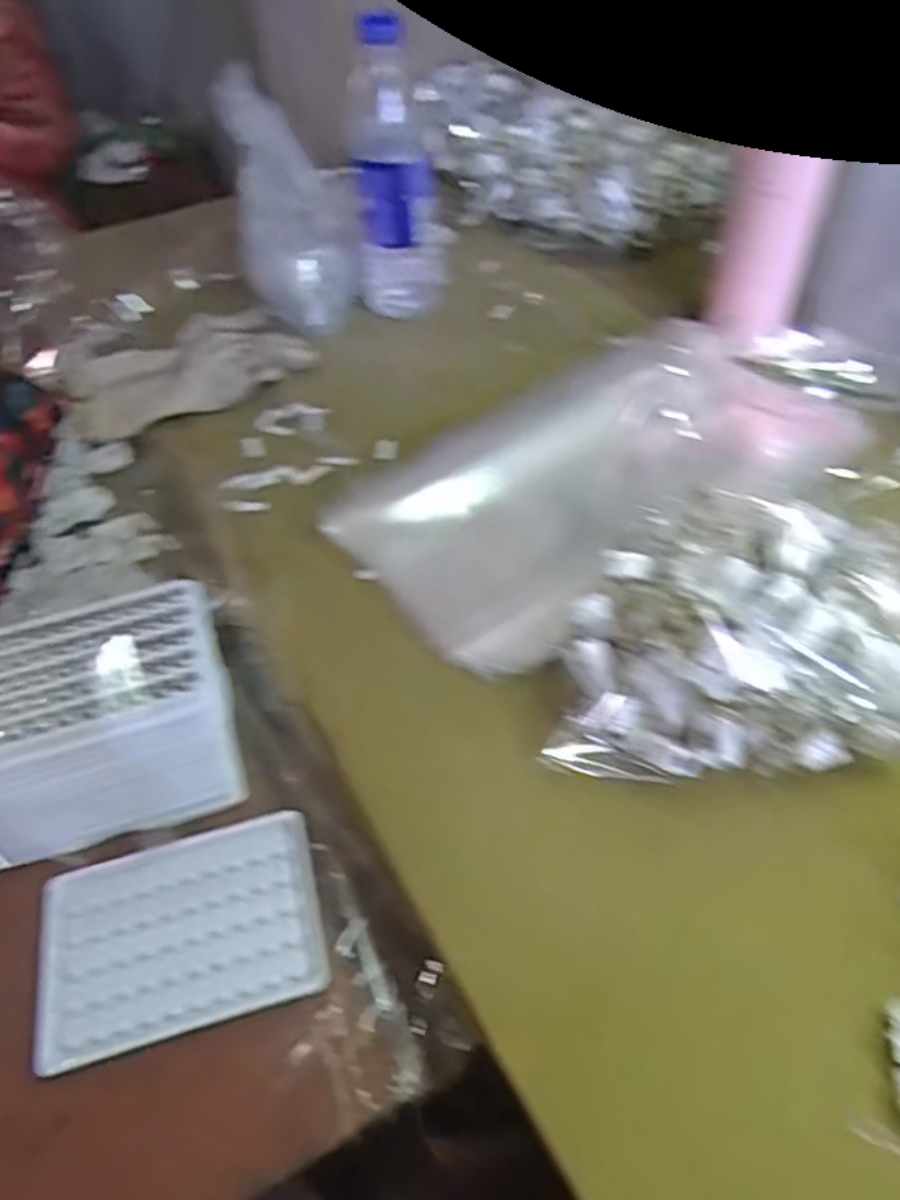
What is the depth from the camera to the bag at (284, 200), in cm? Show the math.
Opposite edges: (245, 65), (293, 329)
Actual size parallel to the image plane ≈ 23.4 cm
Size in pixels = √((293 - 245)² + (329 - 65)²) = 268 px
Focal length ≈ 790 px
Distance from the camera = focal length × actual size / size in pixels = 790 × 23.4 / 268 = 69.0 cm
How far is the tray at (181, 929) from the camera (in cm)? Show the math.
Opposite edges: (36, 983), (319, 899)
Actual size parallel to the image plane ≈ 14.6 cm
Size in pixels = √((319 - 36)² + (983 - 899)²) = 295 px
Distance from the camera = focal length × actual size / size in pixels = 790 × 14.6 / 295 = 39.1 cm
